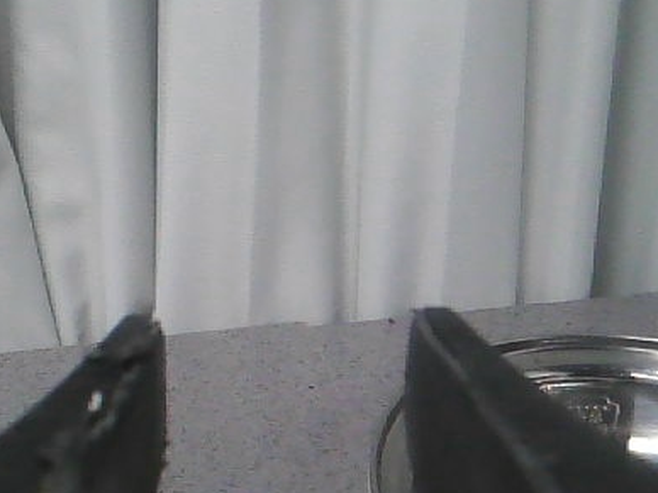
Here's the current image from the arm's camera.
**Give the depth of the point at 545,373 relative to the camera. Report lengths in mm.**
Roughly 426 millimeters.

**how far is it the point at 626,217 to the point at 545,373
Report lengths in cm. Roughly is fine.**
Approximately 45 centimeters.

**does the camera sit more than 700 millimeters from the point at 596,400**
Nope

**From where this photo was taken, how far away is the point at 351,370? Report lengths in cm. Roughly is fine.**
The depth is 67 centimeters.

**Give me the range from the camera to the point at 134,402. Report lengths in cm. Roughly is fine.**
Its depth is about 9 centimeters.

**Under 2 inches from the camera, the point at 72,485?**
Nope

